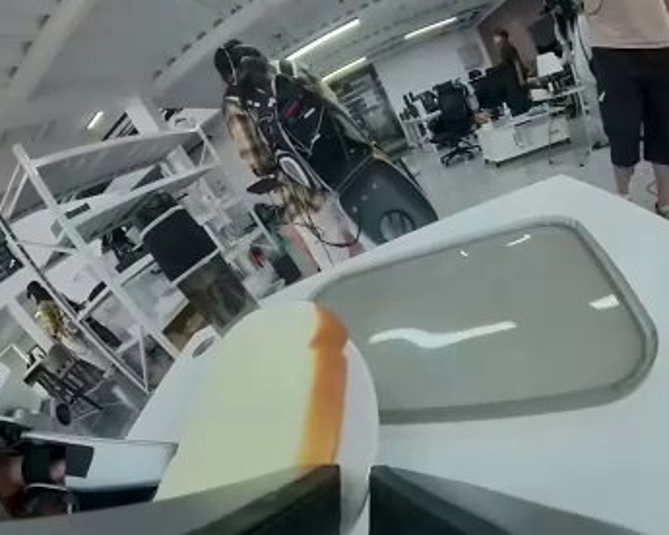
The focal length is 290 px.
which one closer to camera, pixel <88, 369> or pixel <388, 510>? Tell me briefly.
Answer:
That would be pixel <388, 510>.
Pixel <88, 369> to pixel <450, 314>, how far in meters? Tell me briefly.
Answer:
Close to 5.00 m.
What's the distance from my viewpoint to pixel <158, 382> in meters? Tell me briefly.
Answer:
It's roughly 1.91 m from the lens.
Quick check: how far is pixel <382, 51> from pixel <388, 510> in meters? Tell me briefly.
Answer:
Somewhere around 6.97 m.
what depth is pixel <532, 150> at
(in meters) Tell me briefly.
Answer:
Approximately 2.98 m.
